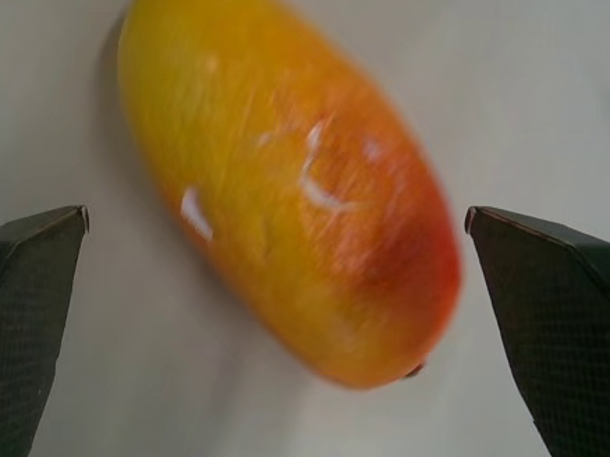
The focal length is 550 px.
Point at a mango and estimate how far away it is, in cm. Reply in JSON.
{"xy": [286, 166], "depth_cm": 10.9}
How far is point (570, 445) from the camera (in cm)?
7.1
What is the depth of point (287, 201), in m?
0.108
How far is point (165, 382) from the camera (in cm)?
13.2
